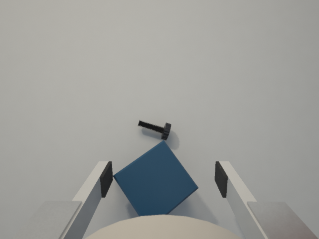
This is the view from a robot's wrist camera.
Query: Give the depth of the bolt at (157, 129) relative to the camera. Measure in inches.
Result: 6.7 inches
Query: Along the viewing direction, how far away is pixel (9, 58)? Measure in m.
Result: 0.179 meters
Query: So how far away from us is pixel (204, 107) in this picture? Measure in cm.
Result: 19.5 centimeters
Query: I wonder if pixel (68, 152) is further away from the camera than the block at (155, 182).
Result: yes
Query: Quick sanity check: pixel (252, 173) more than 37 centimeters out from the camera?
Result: no
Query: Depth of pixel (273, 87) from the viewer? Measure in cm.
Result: 21.5 centimeters
